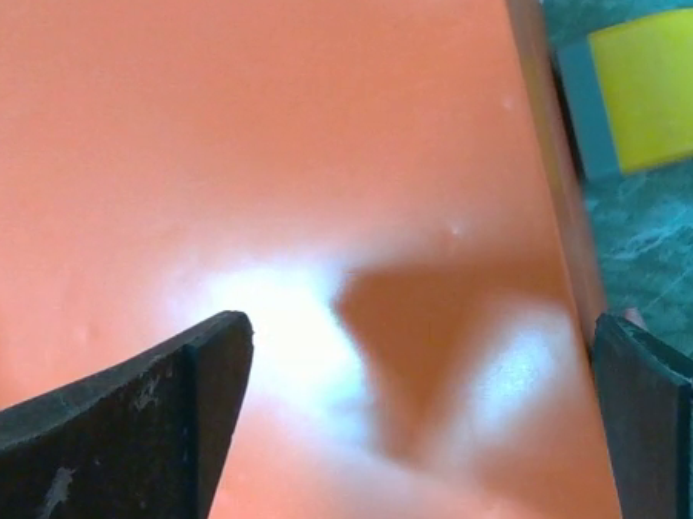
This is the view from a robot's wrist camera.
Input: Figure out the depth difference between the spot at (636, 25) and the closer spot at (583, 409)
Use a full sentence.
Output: The spot at (636, 25) is more remote from the camera than the spot at (583, 409) by 3.6 centimetres.
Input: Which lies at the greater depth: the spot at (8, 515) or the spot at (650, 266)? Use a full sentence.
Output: Between the spot at (8, 515) and the spot at (650, 266), the one lying at greater depth is the spot at (650, 266).
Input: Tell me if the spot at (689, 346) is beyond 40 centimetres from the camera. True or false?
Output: false
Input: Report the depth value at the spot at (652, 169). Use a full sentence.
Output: In camera coordinates, the spot at (652, 169) has a depth of 19.9 centimetres.
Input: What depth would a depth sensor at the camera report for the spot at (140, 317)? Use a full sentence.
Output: The camera is separated from the spot at (140, 317) by 19.7 centimetres.
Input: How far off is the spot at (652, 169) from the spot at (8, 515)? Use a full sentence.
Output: Going straight from the spot at (8, 515) to the spot at (652, 169) covers 18.9 centimetres.
